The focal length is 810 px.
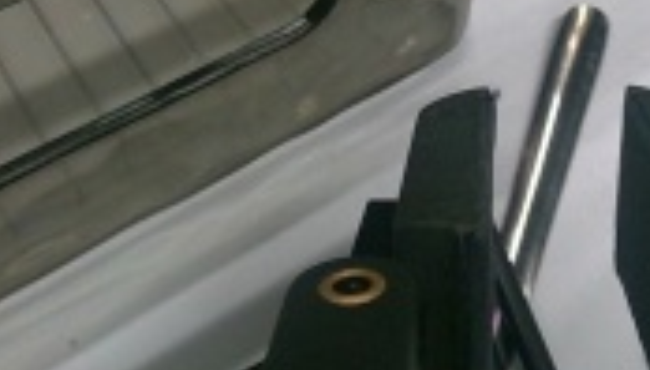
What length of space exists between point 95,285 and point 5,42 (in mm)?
53

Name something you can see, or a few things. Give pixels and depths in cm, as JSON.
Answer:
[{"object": "slim metal utensil handle", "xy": [547, 121], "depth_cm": 15.5}]

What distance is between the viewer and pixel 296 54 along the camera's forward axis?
0.435ft

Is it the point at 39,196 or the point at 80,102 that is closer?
the point at 39,196

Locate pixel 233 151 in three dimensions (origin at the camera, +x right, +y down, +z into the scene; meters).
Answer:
(-0.015, -0.006, 0.146)

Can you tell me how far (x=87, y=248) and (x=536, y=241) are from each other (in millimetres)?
77

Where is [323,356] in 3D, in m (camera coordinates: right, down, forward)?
(0.000, 0.013, 0.064)

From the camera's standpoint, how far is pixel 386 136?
15.6 centimetres

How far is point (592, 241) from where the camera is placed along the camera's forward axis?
0.14 metres

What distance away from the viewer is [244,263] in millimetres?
146

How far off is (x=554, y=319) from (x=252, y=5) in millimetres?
86

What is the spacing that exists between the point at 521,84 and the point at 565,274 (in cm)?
4.1

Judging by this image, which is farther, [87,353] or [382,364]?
[87,353]

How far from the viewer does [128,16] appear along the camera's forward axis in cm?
16.8

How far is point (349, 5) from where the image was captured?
0.13 meters

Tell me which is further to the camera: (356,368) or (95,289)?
(95,289)

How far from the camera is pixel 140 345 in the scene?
0.14 m

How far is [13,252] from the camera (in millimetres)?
135
